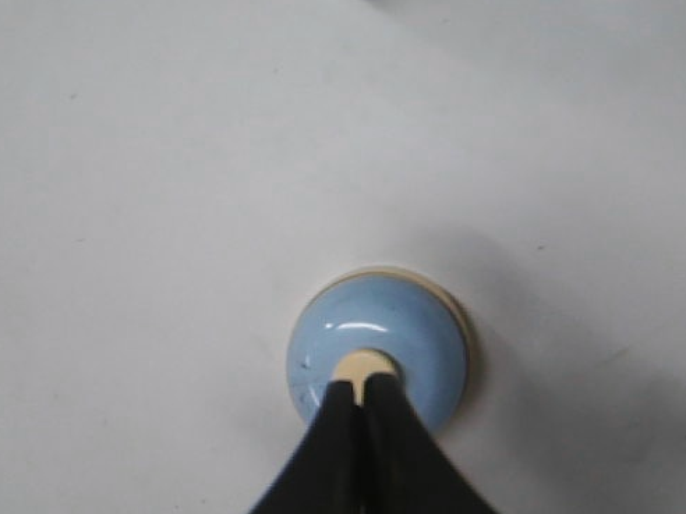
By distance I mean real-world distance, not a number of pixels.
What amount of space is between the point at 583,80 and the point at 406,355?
0.369ft

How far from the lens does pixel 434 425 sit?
0.214 m

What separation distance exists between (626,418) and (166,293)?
16.7cm

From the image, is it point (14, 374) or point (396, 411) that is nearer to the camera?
point (396, 411)

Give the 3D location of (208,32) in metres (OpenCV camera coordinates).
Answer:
(-0.048, -0.081, 0.248)

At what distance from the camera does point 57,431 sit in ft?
0.850

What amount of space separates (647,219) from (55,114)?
214mm

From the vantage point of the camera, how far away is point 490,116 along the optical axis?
0.236 m

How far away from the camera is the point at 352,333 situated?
206 millimetres

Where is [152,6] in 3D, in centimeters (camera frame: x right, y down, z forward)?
(-6.9, -9.1, 25.0)

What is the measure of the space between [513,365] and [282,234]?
94 millimetres

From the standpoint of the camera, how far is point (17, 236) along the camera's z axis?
259 mm

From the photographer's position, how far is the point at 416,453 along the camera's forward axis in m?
0.088

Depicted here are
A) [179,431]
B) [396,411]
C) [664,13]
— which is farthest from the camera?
[179,431]

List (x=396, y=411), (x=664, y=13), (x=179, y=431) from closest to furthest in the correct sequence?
1. (x=396, y=411)
2. (x=664, y=13)
3. (x=179, y=431)

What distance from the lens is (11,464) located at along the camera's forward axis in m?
0.262

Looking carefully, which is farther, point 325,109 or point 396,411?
point 325,109

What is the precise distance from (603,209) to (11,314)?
0.217 meters

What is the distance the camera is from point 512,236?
0.778ft

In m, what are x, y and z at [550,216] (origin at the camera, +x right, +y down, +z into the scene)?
(0.071, -0.014, 0.235)

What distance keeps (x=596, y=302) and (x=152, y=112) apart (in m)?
0.171

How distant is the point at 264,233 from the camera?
0.814 ft
